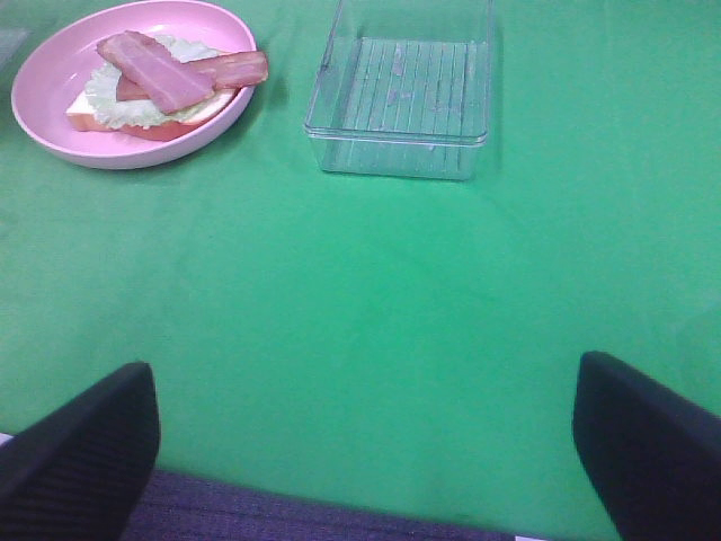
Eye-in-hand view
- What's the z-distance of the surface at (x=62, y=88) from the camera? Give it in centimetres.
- 49.7 cm
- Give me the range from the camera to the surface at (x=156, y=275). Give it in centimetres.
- 38.6 cm
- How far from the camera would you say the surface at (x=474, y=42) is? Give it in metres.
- 0.506 m
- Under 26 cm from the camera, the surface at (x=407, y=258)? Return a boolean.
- false
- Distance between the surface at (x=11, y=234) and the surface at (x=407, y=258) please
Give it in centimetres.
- 28.8 cm
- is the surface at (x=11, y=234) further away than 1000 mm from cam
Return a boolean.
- false
